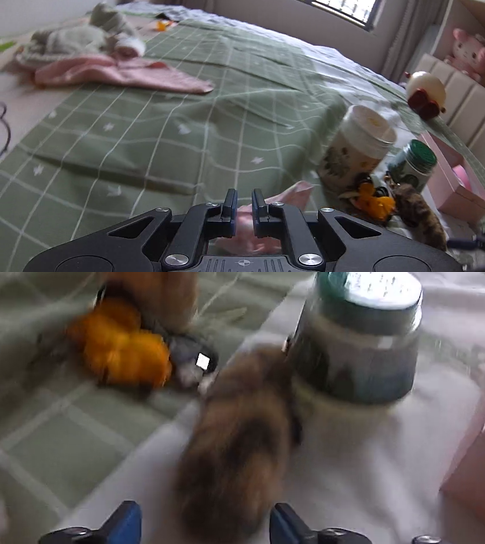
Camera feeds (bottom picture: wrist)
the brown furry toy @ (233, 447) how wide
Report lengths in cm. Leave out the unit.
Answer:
4.7
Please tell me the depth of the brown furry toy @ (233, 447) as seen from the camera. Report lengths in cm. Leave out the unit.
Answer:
18.3
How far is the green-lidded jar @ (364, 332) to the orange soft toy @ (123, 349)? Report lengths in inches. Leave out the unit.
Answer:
5.4
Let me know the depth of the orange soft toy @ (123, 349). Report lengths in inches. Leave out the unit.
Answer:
9.7
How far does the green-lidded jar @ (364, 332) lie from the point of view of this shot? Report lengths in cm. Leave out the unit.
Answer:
22.7
